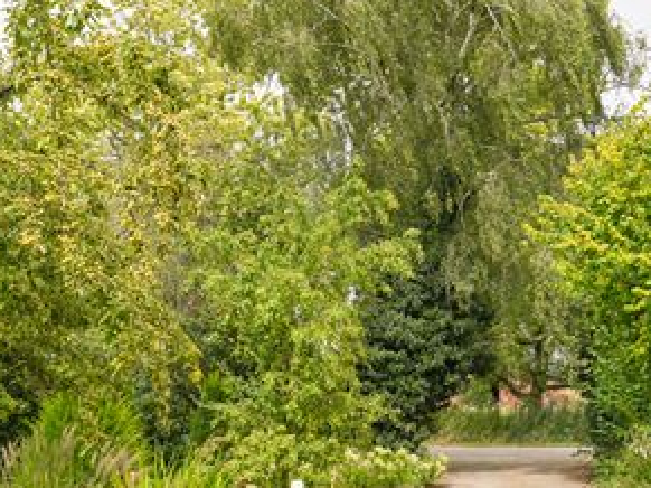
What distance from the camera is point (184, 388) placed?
1887 cm

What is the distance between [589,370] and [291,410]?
910 cm

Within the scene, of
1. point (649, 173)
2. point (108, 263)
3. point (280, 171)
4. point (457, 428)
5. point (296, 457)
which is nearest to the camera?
point (108, 263)

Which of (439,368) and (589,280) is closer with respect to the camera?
(589,280)

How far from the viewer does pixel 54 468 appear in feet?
30.8

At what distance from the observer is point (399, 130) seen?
21316 mm

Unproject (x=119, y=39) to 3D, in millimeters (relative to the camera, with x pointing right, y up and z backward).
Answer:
(-1437, 1418, -7232)

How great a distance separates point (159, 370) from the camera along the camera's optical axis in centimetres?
712

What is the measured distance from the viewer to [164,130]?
6807 millimetres

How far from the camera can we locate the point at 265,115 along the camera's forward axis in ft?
69.9

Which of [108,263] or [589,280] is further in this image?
[589,280]

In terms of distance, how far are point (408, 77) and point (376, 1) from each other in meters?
1.64

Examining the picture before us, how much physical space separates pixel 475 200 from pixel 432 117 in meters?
1.88

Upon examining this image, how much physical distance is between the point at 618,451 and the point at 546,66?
7.80m

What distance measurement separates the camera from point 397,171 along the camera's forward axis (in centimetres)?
2156

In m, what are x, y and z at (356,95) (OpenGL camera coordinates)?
(0.58, 3.05, -22.28)

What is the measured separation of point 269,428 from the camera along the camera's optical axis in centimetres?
1485

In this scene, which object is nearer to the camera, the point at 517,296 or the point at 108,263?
the point at 108,263

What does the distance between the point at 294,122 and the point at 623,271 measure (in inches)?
387

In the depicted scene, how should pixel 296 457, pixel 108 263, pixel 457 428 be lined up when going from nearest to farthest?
pixel 108 263
pixel 296 457
pixel 457 428

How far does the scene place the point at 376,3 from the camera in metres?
21.3

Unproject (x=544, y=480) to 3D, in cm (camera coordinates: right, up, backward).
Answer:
(437, -479, -2135)

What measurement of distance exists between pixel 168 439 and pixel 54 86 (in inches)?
482
